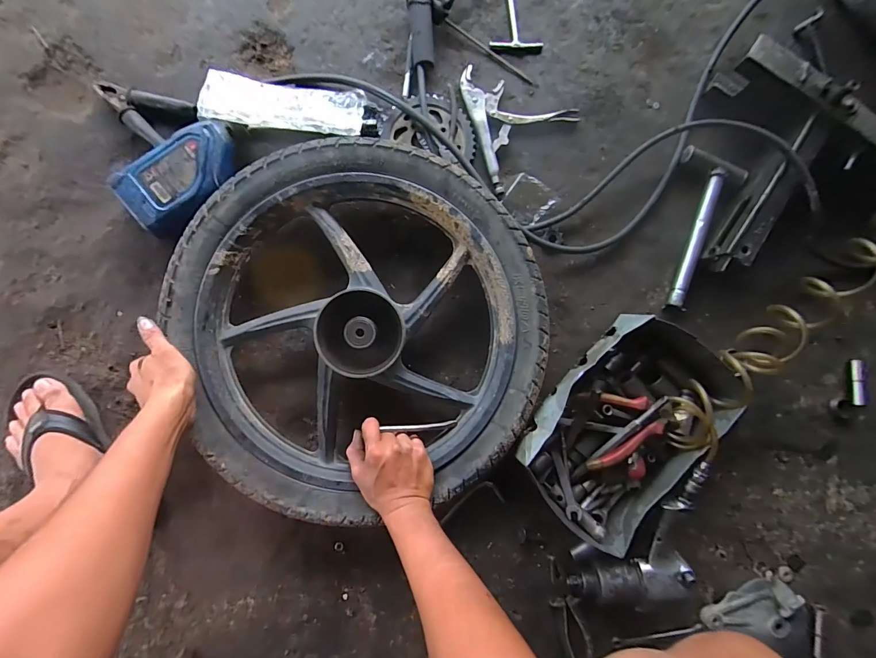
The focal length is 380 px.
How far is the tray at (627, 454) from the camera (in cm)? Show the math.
Endpoints: (709, 348), (557, 516)
Actual size ≈ 34.4 cm
Size in pixels = √((709 − 557)² + (516 − 348)²) = 227 px
Depth = focal length × actual size / size in pixels = 380 × 34.4 / 227 = 57.6 cm
